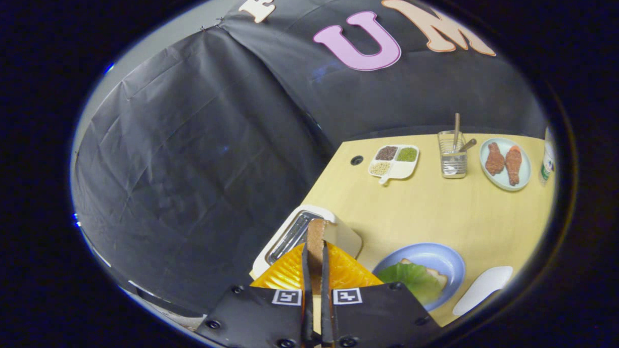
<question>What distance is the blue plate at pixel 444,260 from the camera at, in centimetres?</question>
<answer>19.1 cm</answer>
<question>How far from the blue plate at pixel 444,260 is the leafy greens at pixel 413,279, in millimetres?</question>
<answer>78 mm</answer>
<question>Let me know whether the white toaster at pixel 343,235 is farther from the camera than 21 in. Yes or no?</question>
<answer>No</answer>
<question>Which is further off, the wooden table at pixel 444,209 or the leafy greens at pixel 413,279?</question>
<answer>The wooden table</answer>
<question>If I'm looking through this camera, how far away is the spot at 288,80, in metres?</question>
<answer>0.670 m</answer>
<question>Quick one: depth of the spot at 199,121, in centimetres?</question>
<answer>57.7 cm</answer>
